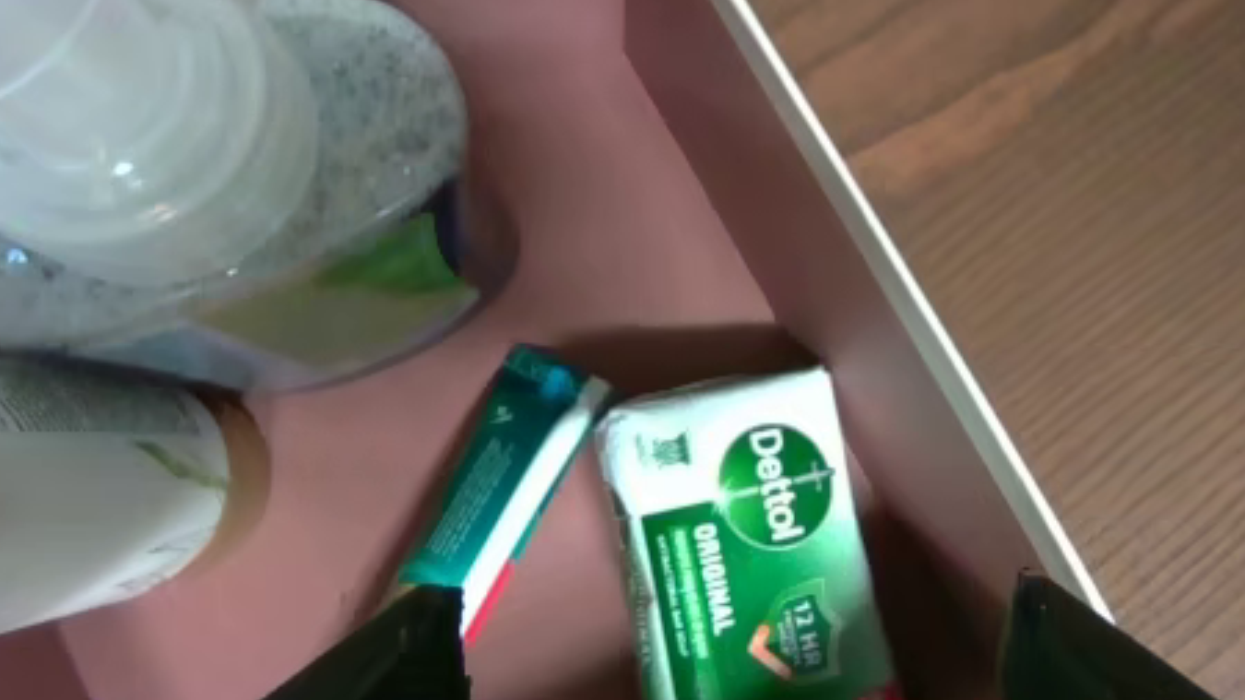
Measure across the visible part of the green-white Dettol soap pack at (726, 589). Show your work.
Actual size ≈ 5.3 cm
Edges: (635, 610), (864, 558)
Size in pixels = √((864 − 635)² + (610 − 558)²) = 235 px
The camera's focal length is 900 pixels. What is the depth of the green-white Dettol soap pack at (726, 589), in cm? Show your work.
Depth = focal length × actual size / size in pixels = 900 × 5.3 / 235 = 20.3 cm
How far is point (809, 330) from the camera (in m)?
0.22
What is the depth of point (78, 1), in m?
0.08
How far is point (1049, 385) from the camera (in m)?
0.25
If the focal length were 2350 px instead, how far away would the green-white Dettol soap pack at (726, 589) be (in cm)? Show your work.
Depth = focal length × actual size / size in pixels = 2350 × 5.3 / 235 = 53.0 cm
